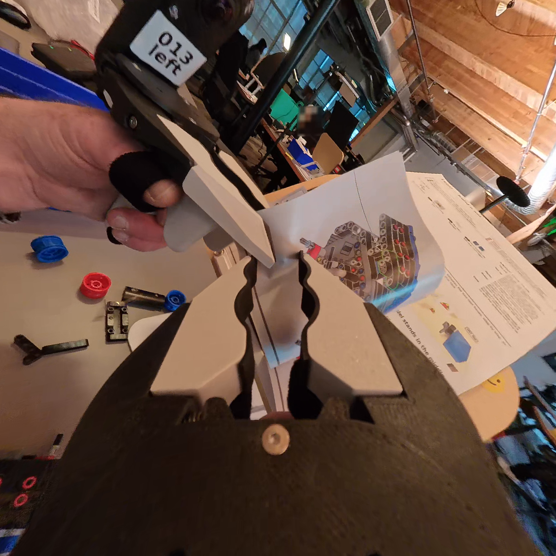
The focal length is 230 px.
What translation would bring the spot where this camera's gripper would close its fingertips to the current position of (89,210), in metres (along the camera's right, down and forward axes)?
(-0.144, -0.036, 0.024)

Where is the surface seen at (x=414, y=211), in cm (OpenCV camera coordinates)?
(9.4, -4.6, 16.2)

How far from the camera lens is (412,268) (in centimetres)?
16.3

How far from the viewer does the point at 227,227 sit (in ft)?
0.41

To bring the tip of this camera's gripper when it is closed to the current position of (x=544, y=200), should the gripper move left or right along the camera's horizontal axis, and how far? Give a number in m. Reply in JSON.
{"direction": "right", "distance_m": 4.476}

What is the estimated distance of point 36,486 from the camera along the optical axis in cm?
14.9

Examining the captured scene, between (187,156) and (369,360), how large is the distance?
0.400 ft

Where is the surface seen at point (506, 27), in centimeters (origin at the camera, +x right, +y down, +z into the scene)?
(310.4, -340.3, 316.7)

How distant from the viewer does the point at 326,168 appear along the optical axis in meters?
1.95

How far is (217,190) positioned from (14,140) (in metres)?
0.14

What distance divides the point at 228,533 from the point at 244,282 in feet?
0.26

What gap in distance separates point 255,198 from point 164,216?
68 millimetres

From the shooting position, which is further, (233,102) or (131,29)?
(233,102)

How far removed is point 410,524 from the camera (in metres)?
0.04

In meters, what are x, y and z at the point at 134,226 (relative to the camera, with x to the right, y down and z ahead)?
(-0.102, -0.037, 0.166)

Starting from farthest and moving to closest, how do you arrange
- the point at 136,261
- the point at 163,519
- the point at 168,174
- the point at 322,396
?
the point at 136,261, the point at 168,174, the point at 322,396, the point at 163,519

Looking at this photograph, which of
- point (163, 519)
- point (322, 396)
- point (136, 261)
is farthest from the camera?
point (136, 261)

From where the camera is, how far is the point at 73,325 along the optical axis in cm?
28.5

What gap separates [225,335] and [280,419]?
0.111ft

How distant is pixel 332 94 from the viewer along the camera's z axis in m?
2.84

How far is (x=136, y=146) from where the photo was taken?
13.5 cm

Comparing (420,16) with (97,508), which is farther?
(420,16)

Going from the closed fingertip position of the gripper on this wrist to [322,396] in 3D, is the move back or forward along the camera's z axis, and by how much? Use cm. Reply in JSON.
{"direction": "back", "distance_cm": 7.8}

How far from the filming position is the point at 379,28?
4.23 m

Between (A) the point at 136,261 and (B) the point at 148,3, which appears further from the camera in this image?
(A) the point at 136,261

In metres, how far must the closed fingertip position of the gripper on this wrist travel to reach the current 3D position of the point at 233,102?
3.05

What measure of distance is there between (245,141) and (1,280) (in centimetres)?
91.0
